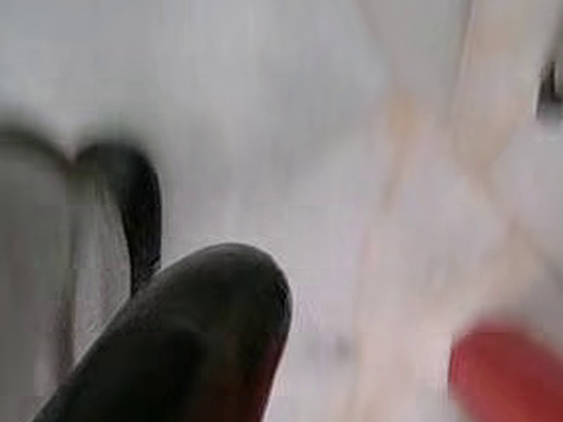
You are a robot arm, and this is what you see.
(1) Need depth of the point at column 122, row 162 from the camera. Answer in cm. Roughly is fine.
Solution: 58 cm
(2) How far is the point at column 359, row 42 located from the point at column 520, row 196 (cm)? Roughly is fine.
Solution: 17 cm
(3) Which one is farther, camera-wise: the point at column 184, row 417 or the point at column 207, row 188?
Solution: the point at column 207, row 188
